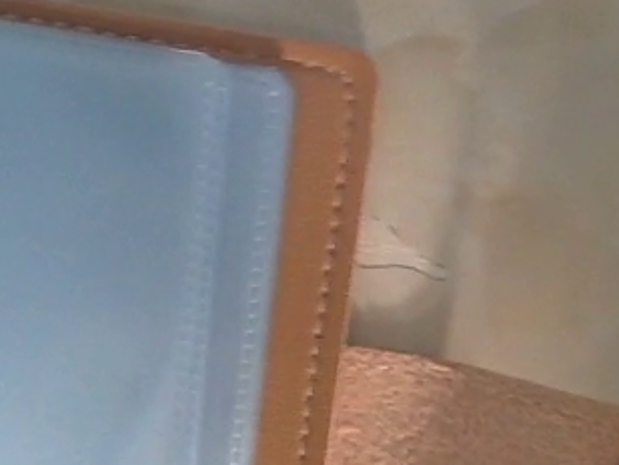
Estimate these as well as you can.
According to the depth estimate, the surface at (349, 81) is 110 mm from the camera.
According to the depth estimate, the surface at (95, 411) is 111 mm from the camera.
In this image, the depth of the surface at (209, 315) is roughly 110 mm.
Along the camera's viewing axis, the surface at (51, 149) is 107 mm out.
